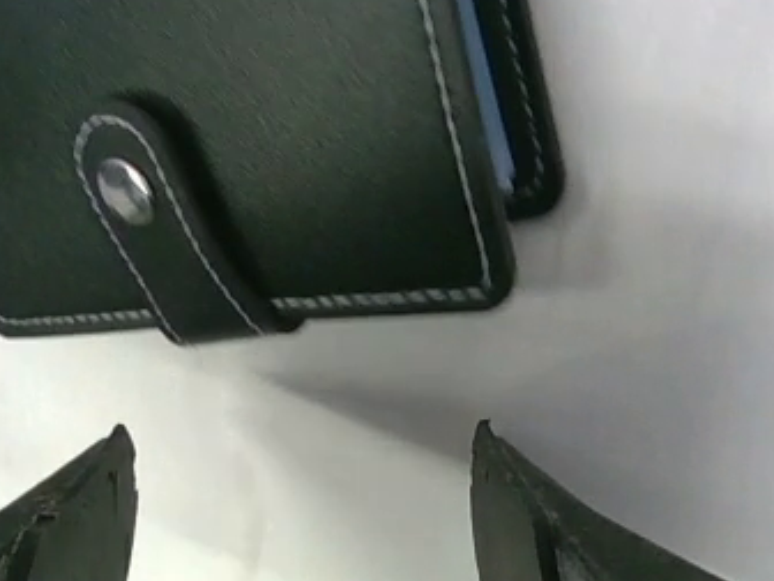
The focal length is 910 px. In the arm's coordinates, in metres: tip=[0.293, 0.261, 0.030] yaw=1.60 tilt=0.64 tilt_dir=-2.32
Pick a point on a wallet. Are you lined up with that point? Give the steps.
Wallet: at (196, 47)
Spot straight below the gripper: (344, 416)
Error right in the image ≈ -0.010 m
Error up in the image ≈ 0.065 m
Image right, in the arm's axes = (cos(yaw), sin(yaw)) = (cos(1.60), sin(1.60)) = (-0.029, 1.000)
Image up, in the arm's axes = (-sin(yaw), cos(yaw)) = (-1.000, -0.029)
Move = error right × image right + error up × image up = -0.010 × (-0.029, 1.000) + 0.065 × (-1.000, -0.029) = (-0.065, -0.012) m
Goal = tip + move = (0.293, 0.261) + (-0.065, -0.012) = (0.228, 0.249) m
Distance to move = √((-0.065)² + (-0.012)²) = 0.066 m
Lined up (within 0.02 m)? 0.066 ≥ 0.02, so no
